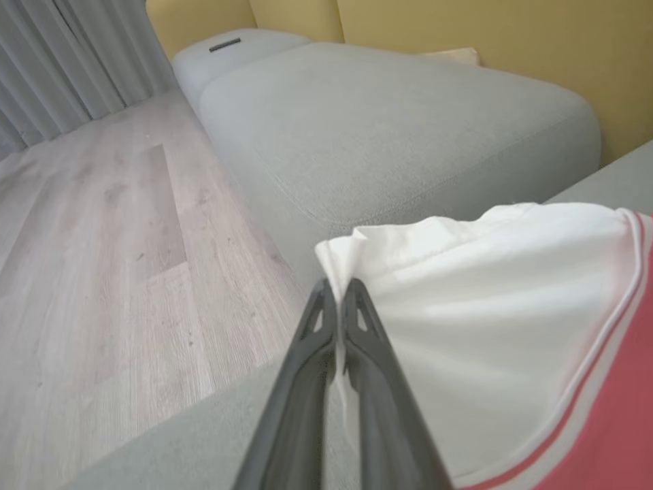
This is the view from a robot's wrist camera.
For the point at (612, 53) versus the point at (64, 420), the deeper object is the point at (64, 420).
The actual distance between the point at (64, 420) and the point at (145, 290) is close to 37.3 cm.
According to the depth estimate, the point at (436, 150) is 49.2 cm from the camera.
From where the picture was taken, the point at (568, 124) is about 52.1 cm away.
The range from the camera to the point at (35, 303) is 107.4 cm.
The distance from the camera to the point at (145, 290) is 98.3 cm.
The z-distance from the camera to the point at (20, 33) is 244.4 cm.
